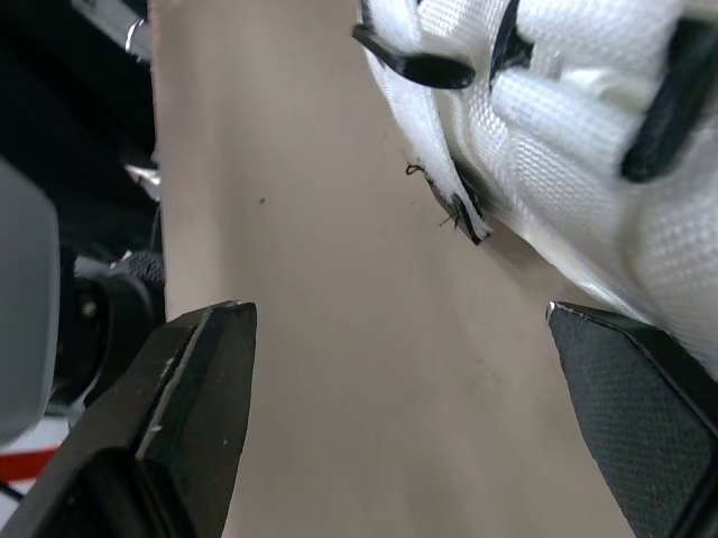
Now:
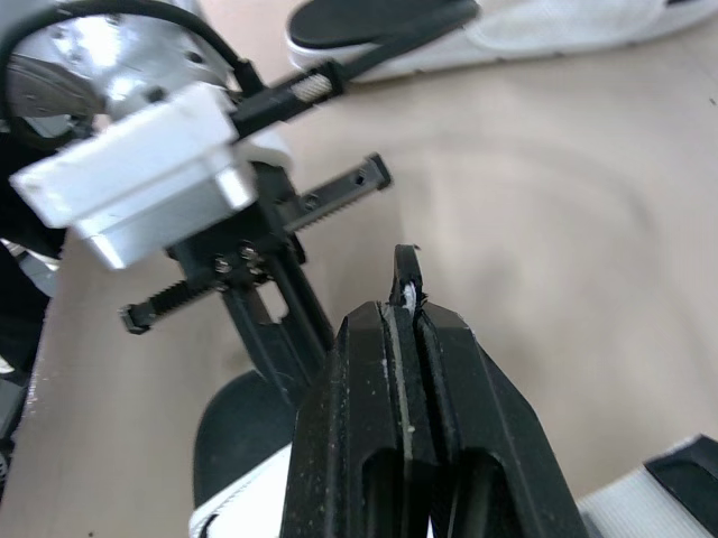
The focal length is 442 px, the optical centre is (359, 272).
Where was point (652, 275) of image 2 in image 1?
out of view
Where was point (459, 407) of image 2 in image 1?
on the gripper
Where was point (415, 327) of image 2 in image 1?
on the gripper
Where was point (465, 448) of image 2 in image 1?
on the gripper
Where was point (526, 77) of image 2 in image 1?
out of view
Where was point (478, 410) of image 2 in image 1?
on the gripper
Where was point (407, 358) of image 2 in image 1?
on the gripper
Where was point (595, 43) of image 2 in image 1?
out of view
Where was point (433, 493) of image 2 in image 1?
on the gripper
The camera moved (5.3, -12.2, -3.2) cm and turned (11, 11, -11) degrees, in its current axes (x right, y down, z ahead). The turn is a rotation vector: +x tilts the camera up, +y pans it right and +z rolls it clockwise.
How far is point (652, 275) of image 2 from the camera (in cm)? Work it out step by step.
Match in image 1: out of view, so can't triangulate
Estimated depth ≈ 18.9 cm
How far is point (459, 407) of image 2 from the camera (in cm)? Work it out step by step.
Match in image 1: it moves with the camera, so can't triangulate
Estimated depth ≈ 6.1 cm
